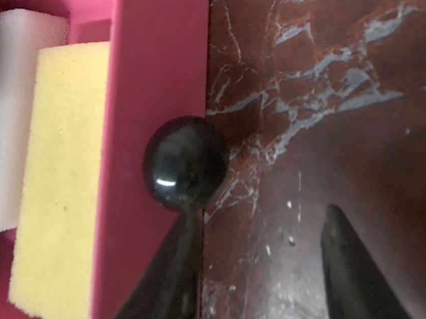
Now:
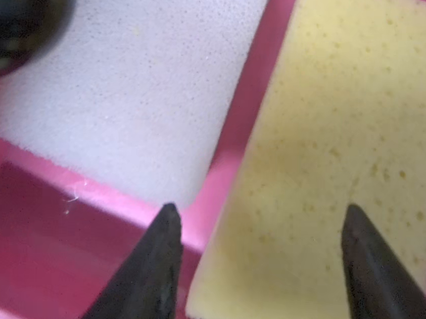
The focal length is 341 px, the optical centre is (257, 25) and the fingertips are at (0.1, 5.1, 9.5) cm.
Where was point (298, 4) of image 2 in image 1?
[36, 82]
